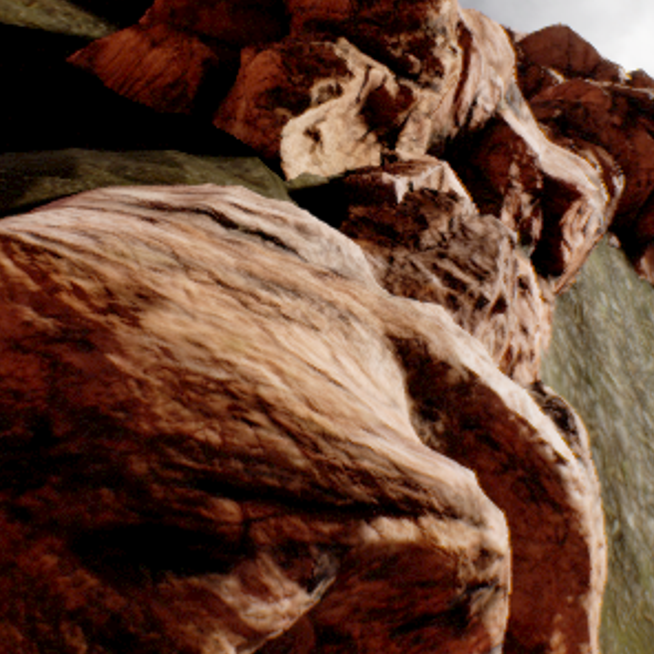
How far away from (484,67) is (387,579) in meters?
26.9

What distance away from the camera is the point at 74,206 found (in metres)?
7.94

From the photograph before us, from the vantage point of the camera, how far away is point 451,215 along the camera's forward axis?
14627 mm

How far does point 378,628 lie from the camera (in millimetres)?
5452

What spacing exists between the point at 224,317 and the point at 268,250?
243cm

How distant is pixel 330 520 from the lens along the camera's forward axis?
5.08 metres

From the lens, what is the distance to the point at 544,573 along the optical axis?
26.2ft

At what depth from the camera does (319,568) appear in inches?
195

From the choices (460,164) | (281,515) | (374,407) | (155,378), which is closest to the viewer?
(281,515)

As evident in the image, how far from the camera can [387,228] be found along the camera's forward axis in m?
13.7

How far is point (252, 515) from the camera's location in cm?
503

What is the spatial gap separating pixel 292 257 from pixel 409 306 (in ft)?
5.06

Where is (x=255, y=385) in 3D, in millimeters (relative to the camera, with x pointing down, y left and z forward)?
(394, 547, 5628)

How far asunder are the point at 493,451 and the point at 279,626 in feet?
12.4

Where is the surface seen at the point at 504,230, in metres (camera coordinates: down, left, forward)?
(-2.16, -3.86, 15.15)

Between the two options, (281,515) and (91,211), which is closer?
(281,515)

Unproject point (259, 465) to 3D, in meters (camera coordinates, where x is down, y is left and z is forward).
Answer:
(0.90, 0.47, 5.25)

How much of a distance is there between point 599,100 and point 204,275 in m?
51.7

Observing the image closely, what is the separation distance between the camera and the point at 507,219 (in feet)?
93.3

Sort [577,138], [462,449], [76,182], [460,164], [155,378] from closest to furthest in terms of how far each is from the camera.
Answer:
[155,378]
[462,449]
[76,182]
[460,164]
[577,138]

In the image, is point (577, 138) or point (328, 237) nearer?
point (328, 237)

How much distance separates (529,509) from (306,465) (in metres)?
3.57

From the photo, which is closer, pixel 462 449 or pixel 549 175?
pixel 462 449
